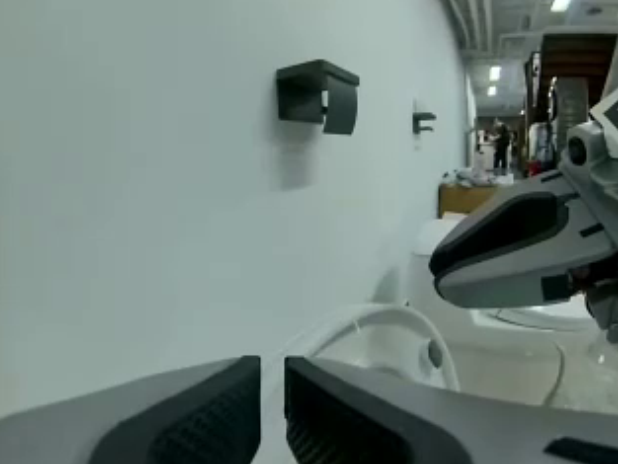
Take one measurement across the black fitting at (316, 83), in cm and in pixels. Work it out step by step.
Physical size: about 11.9 cm
Edges: (313, 124), (319, 59)
Size in pixels = sqrt((319 - 313)^2 + (124 - 59)^2) = 65 px
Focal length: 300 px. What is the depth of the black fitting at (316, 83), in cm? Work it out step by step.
Distance from the camera = focal length * physical size / size in pixels = 300 * 11.9 / 65 = 54.9 cm
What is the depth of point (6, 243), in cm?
25.0
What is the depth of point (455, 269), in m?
0.154
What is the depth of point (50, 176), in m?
0.282
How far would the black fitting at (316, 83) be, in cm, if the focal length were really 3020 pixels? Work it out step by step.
Distance from the camera = focal length * physical size / size in pixels = 3020 * 11.9 / 65 = 552.9 cm
